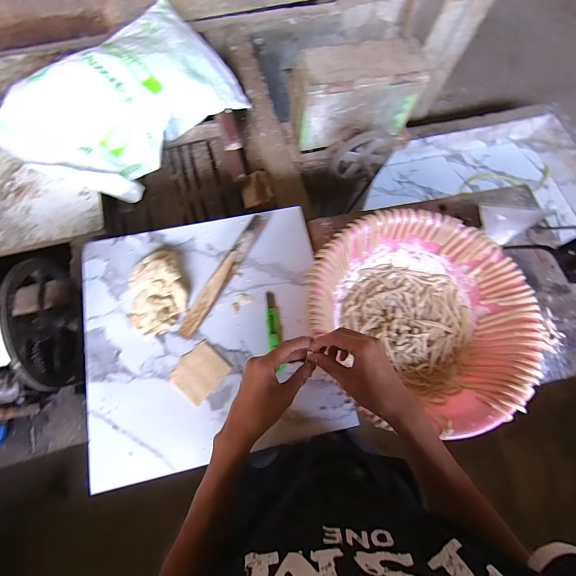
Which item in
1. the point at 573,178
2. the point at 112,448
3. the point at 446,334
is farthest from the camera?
the point at 573,178

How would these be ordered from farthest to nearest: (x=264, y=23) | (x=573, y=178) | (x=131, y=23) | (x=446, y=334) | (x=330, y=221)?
(x=573, y=178) → (x=264, y=23) → (x=131, y=23) → (x=330, y=221) → (x=446, y=334)

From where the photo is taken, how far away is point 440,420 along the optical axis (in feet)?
1.806

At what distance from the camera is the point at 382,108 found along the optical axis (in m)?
0.969

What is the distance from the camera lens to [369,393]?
1.265 ft

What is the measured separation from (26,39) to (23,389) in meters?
1.330

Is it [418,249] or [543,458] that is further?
[543,458]

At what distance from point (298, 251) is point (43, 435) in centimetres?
77.6

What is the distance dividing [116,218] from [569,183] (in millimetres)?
2383

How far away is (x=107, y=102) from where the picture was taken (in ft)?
3.008

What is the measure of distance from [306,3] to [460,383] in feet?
5.436

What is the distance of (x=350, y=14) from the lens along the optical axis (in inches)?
57.16

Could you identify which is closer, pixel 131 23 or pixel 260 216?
pixel 260 216

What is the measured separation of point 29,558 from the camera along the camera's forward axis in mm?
1237

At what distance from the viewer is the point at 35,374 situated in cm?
61.9

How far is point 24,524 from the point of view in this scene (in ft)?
4.089

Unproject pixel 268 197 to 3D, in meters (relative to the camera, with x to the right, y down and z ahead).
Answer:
(-0.073, -0.341, 1.209)

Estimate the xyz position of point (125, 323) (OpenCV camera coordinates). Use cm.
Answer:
(-33.5, 7.3, 66.6)

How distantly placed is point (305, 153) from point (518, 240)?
65.7 centimetres

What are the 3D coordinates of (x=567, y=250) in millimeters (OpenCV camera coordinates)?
(453, -60, 522)

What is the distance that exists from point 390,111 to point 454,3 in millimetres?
890

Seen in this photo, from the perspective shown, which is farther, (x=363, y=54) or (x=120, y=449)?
(x=363, y=54)

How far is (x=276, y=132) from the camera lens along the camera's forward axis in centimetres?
109.8
